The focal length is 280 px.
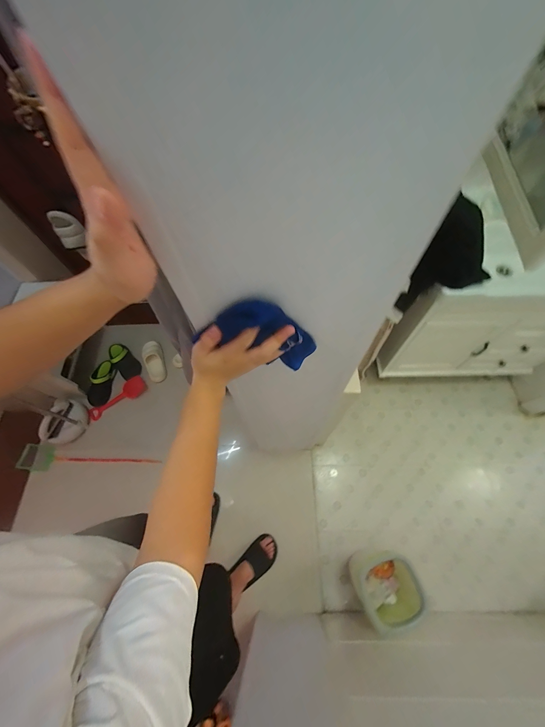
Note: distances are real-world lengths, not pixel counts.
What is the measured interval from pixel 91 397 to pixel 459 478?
1.964 m

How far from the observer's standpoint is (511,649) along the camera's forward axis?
901mm

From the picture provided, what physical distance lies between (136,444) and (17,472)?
20.75 inches

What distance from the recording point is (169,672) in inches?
9.38

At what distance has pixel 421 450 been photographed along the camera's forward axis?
1.467 meters

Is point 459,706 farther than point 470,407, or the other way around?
point 470,407

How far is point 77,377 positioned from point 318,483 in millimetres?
1358

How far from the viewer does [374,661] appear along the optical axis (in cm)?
87.0

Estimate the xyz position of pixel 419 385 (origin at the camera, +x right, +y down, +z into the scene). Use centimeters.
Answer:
(84.5, 12.9, 160.1)

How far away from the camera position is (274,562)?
121.6 cm

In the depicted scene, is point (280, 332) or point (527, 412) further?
point (527, 412)

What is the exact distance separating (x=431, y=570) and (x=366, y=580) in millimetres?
328

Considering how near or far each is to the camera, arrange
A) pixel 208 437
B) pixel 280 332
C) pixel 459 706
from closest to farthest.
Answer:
pixel 280 332
pixel 208 437
pixel 459 706

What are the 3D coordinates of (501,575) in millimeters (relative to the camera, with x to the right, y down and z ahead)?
(980, 909, 1194)

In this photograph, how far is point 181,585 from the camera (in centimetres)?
31.4

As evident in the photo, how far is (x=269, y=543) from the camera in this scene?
4.054 feet

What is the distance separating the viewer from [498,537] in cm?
125.6

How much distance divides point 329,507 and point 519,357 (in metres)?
1.120

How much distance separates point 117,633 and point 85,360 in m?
1.497

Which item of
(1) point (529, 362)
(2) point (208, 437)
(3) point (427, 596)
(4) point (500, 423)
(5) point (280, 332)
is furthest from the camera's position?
(4) point (500, 423)

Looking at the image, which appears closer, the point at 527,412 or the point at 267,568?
the point at 267,568

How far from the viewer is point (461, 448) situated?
146.1 cm

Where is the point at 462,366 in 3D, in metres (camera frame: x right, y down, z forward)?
(0.946, 0.020, 1.393)
